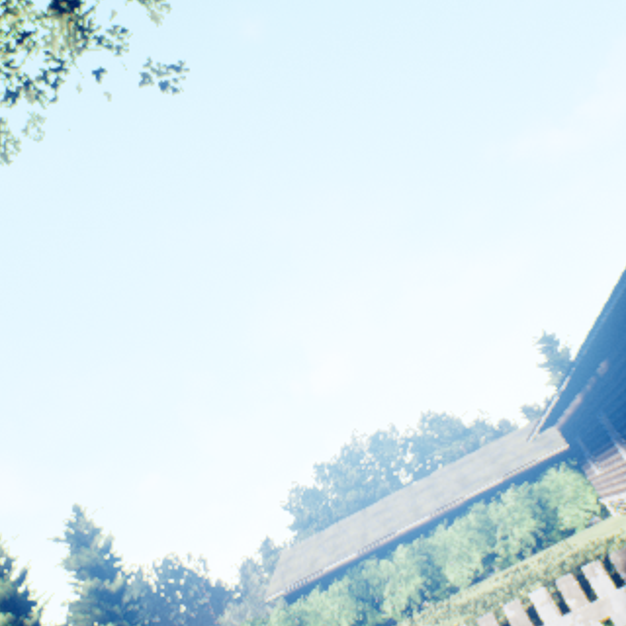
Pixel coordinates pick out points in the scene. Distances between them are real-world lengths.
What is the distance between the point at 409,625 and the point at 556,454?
1238cm

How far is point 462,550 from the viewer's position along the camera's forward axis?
1065 inches

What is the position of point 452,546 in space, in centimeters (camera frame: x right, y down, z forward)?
(624, 1047, 2749)

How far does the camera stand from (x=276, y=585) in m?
31.5

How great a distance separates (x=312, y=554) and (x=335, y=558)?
3.07m

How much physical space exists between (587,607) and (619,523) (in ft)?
67.0

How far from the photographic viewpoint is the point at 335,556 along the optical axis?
102 ft

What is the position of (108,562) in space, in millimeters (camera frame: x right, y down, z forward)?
(-11237, 13819, 33950)

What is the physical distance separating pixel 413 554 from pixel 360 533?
5.39 m

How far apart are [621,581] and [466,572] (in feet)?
54.4

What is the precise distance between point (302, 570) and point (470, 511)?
30.9 feet

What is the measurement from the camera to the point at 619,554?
13.0 ft

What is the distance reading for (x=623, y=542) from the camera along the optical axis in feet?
51.3

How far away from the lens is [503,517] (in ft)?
89.4

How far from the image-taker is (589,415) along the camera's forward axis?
20.7 metres

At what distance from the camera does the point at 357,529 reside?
33838mm

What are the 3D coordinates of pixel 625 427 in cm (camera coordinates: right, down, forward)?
(894, 332, 1783)

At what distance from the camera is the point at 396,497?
1410 inches
